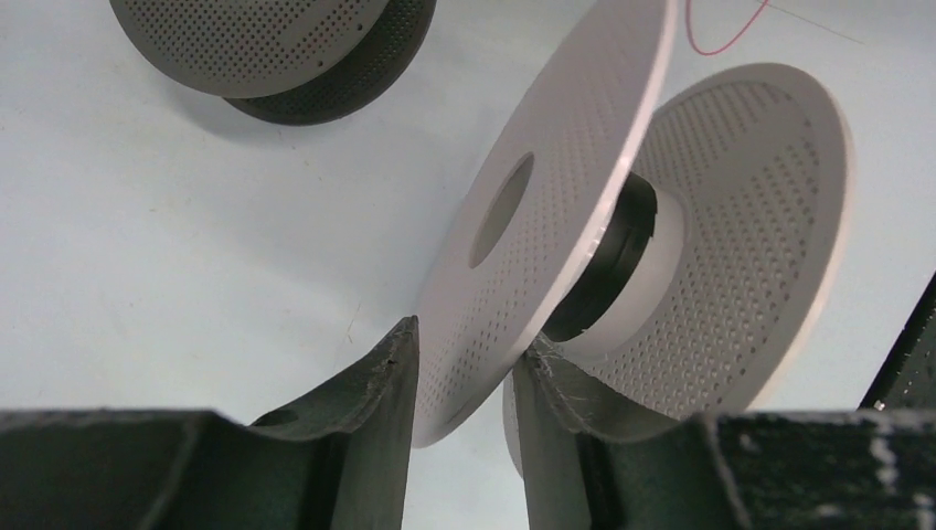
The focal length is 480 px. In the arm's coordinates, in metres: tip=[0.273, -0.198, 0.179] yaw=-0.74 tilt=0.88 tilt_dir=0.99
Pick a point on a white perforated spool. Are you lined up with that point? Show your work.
White perforated spool: at (576, 126)
Spot straight below the gripper: (466, 326)
Error right in the image ≈ 0.033 m
Error up in the image ≈ 0.060 m
Image right, in the arm's axes = (cos(yaw), sin(yaw)) = (cos(-0.74), sin(-0.74)) = (0.738, -0.674)
Image up, in the arm's axes = (-sin(yaw), cos(yaw)) = (0.674, 0.738)
Move = error right × image right + error up × image up = 0.033 × (0.738, -0.674) + 0.060 × (0.674, 0.738) = (0.065, 0.022) m
Goal = tip + move = (0.273, -0.198) + (0.065, 0.022) = (0.338, -0.176) m
Distance to move = √(0.065² + 0.022²) = 0.069 m
Lined up (within 0.02 m)? 0.069 ≥ 0.02, so no
